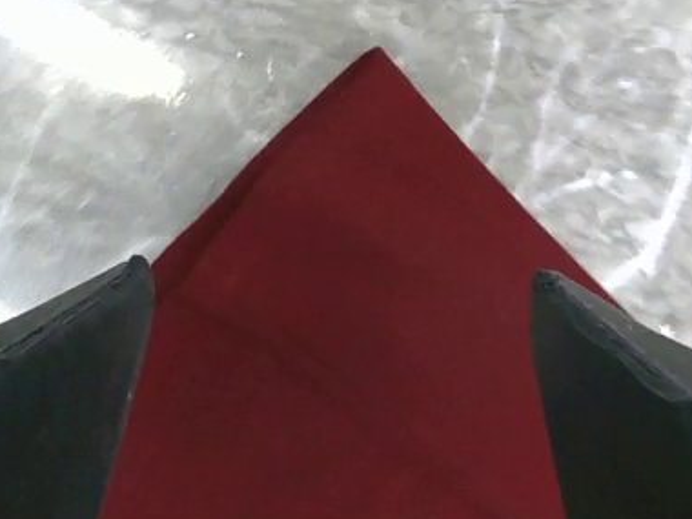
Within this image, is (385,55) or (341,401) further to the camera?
(341,401)

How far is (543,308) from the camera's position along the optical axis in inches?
5.51

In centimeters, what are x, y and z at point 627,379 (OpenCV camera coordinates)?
(3.7, 1.6, 9.4)

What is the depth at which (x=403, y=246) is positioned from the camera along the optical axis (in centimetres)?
31.8

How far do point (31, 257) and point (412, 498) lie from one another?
0.658 ft

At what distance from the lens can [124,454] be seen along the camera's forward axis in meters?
0.303

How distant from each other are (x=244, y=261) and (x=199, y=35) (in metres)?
0.094

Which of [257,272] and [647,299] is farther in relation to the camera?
[647,299]

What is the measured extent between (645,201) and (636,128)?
3.8cm

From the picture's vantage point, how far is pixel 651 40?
340mm

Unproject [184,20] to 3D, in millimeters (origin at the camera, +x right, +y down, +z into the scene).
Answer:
(-64, -95, 277)

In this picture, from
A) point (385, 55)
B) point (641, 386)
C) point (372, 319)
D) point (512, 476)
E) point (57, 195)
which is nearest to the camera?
point (641, 386)

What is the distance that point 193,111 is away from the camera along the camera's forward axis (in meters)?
0.285

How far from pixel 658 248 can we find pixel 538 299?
25.0 cm

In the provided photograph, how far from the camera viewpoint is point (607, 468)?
0.339 ft

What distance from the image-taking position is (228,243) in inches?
11.69

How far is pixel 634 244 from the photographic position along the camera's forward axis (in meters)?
0.359

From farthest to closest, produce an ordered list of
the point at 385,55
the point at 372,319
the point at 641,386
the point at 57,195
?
the point at 372,319
the point at 385,55
the point at 57,195
the point at 641,386

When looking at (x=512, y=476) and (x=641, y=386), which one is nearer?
(x=641, y=386)

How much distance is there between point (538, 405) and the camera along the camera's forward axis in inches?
13.91

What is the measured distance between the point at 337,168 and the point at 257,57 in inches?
2.24

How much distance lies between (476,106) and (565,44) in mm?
55

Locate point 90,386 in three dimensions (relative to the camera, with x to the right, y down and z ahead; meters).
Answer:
(-0.042, 0.021, 0.121)
